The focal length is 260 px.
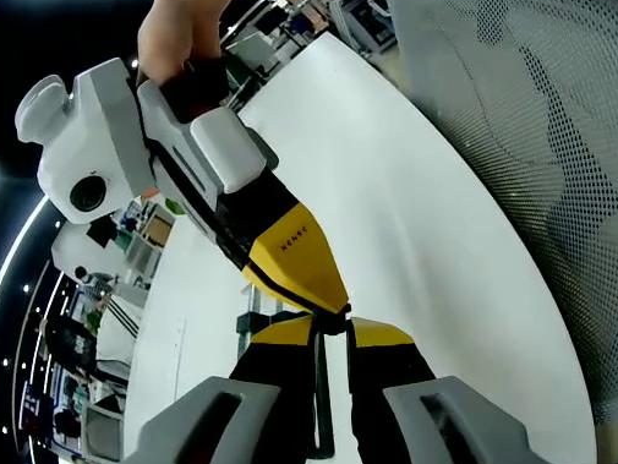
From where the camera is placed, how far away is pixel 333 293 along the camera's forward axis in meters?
0.105

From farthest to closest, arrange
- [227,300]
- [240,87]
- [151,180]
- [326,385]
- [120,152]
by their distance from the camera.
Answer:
1. [240,87]
2. [227,300]
3. [326,385]
4. [151,180]
5. [120,152]

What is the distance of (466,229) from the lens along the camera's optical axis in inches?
6.94

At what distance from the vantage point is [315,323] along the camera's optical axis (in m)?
0.110

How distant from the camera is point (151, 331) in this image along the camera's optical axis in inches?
27.27

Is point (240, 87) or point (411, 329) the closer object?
point (411, 329)

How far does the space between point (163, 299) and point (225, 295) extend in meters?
0.476

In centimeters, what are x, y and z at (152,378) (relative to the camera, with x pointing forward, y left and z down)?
(50.6, 41.2, 39.3)

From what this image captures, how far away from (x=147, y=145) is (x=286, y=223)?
8.6cm

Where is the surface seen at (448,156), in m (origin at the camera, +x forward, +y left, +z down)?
(0.221, -0.138, -0.073)

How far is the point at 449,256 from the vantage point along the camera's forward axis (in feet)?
0.585

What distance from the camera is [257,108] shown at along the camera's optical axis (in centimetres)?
119.8

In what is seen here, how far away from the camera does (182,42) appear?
93mm

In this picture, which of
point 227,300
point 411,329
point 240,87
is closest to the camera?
point 411,329

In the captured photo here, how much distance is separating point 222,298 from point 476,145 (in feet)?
1.410

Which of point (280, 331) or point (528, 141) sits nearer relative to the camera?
point (280, 331)

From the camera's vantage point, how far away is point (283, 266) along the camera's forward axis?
0.096 m

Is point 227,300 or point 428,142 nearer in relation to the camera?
point 428,142

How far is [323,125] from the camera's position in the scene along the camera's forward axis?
1.555 ft

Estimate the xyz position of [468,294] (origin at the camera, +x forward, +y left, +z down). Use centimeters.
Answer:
(15.3, -10.9, 4.6)

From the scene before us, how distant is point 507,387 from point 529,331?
38 millimetres

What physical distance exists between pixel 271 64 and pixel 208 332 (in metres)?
5.972

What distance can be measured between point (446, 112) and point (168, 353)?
2.270 ft
